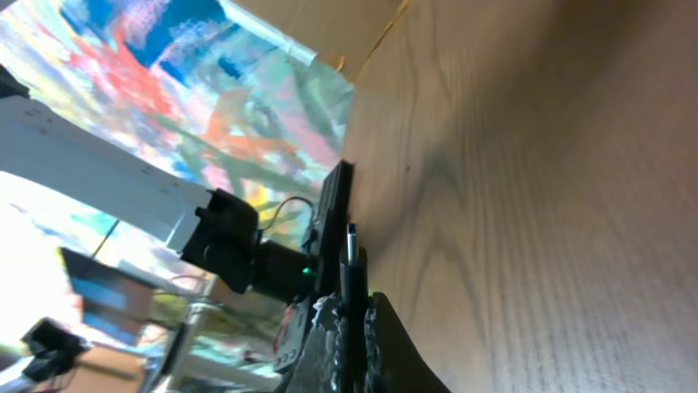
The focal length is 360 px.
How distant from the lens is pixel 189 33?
83.3cm

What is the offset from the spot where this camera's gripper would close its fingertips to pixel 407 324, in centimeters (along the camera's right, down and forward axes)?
(4.7, 6.4, 17.4)

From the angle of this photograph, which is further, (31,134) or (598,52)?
(31,134)

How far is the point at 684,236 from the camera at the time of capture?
0.458 ft

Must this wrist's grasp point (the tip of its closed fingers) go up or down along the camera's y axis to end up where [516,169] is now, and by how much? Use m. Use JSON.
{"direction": "up", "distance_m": 0.052}

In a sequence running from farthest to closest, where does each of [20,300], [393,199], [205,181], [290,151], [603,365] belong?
[20,300] → [205,181] → [290,151] → [393,199] → [603,365]

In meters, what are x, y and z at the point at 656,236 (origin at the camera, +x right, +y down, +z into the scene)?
(0.132, 0.018, 0.148)

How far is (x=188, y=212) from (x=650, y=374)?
0.351 meters

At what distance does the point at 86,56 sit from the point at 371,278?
3.306ft

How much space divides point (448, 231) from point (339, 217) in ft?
0.732

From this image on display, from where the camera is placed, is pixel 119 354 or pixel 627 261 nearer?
pixel 627 261

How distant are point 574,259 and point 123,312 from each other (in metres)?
2.088

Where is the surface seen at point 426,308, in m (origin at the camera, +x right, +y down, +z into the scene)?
(0.059, 0.083, 0.257)

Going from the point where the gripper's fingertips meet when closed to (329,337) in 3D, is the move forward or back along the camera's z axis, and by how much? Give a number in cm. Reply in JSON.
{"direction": "back", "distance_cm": 2.1}

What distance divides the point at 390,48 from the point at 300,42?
242 millimetres

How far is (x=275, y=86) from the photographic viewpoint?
2.982ft

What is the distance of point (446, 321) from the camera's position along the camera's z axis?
0.765ft

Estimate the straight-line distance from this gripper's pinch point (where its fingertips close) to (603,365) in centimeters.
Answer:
12.3

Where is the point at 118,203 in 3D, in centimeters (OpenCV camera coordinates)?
(-21.3, 0.8, 32.9)

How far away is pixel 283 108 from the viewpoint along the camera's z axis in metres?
0.958

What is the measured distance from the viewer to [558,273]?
179mm

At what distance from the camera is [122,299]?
5.342 feet

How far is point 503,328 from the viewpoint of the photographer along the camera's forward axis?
194 millimetres

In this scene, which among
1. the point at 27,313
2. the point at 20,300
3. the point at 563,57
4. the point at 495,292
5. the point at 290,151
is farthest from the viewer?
the point at 27,313

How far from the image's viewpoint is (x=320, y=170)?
111.1cm

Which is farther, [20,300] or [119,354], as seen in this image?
[119,354]

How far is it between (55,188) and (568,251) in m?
0.396
